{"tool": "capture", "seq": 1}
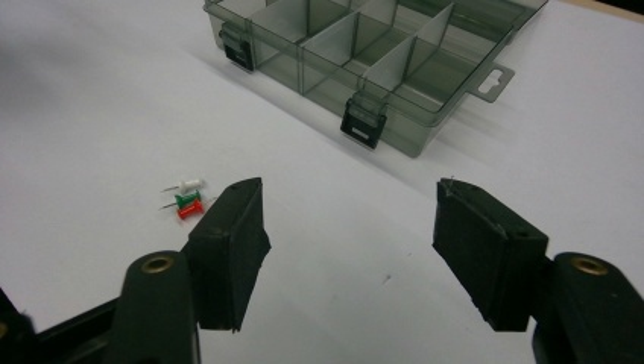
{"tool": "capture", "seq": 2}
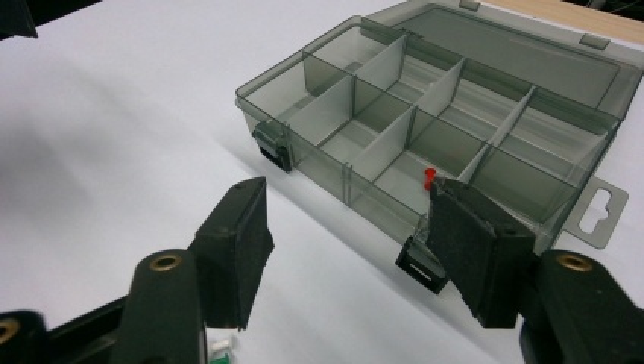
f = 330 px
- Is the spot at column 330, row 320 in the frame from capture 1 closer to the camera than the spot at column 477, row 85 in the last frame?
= Yes.
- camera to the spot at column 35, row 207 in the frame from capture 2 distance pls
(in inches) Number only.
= 8.7
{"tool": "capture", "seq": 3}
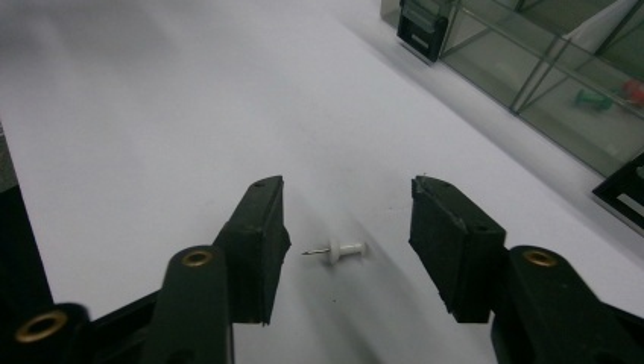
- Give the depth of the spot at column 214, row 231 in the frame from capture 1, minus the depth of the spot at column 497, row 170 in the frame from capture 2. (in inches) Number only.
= -4.7
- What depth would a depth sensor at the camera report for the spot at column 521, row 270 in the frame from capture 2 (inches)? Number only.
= 2.7
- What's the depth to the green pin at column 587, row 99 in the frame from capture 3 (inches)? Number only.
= 4.8
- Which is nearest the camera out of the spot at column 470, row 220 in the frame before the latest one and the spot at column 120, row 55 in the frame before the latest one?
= spot at column 470, row 220 in the frame before the latest one
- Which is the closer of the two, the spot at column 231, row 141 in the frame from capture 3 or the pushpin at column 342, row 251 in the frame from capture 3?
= pushpin at column 342, row 251 in the frame from capture 3
